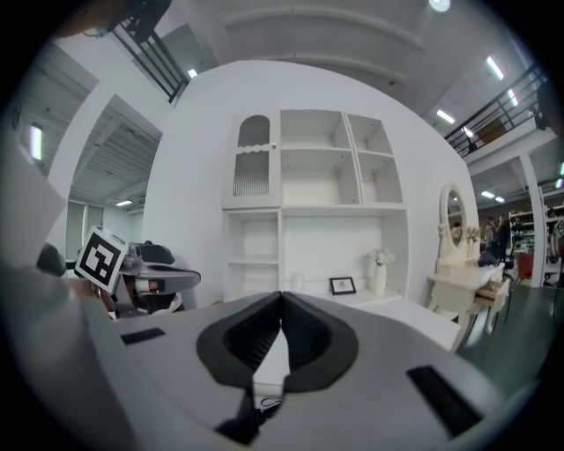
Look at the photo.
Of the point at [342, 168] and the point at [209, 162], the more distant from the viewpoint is the point at [209, 162].
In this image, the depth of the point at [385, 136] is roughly 63.5 centimeters.
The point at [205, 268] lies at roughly 84.8 centimeters from the camera.
